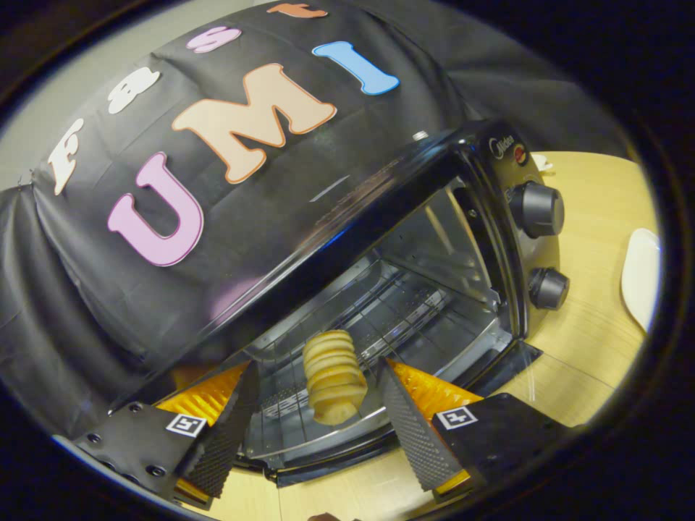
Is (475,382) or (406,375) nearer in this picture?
(406,375)

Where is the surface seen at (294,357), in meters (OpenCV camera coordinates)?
(-0.064, 0.140, 0.268)

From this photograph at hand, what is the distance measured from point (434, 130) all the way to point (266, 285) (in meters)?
0.733

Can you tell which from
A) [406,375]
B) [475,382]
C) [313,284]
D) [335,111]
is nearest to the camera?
[313,284]

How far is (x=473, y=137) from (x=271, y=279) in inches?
4.78

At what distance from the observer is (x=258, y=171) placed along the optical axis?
1.670 feet

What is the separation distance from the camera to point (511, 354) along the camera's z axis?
0.471 feet

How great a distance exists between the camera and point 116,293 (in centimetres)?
48.9

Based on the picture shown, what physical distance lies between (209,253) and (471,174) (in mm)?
611

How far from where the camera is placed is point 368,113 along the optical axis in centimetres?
52.2

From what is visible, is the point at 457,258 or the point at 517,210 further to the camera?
the point at 457,258

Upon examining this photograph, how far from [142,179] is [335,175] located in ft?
1.778

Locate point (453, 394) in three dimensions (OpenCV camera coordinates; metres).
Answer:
(0.055, 0.073, 0.089)

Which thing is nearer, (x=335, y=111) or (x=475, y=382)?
(x=475, y=382)

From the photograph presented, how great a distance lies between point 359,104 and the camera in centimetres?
50.8

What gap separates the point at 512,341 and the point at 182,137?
0.766 metres

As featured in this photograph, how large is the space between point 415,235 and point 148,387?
0.762 feet

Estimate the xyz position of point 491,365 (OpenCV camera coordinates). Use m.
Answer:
(0.119, 0.093, 0.146)

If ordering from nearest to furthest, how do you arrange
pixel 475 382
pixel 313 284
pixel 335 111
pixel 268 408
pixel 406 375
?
pixel 313 284 < pixel 406 375 < pixel 475 382 < pixel 268 408 < pixel 335 111

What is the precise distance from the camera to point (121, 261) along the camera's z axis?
47.5 cm

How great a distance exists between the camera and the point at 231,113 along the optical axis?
43.7cm

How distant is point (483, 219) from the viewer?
0.112 meters

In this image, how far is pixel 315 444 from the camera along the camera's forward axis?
14.5 centimetres
